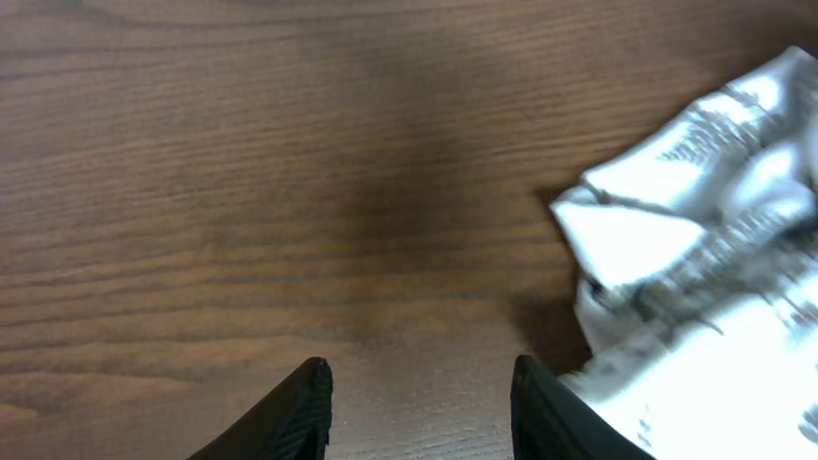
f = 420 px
Query: Find the left/right offset of the cloth near (685, 217) relative to the tips of the gripper. In centimeters, please. A rough figure will do. Number only. Count right as positive.
Result: +14
Query: Still short of the cloth near (685, 217) after the jaws advance 28 cm straight ahead?
Result: Nope.
